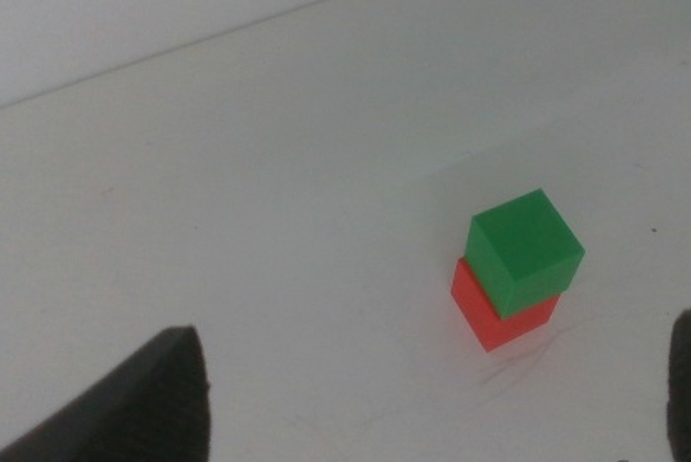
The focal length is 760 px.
**Question:** sideways move needed to align with the green cube in centimeters? Leave out the unit. Positive means right.
**Answer:** 5.7

**Question:** Is the green cube still farther away than 20 centimetres along the line the tool tip is pointing? Yes or no?
**Answer:** Yes.

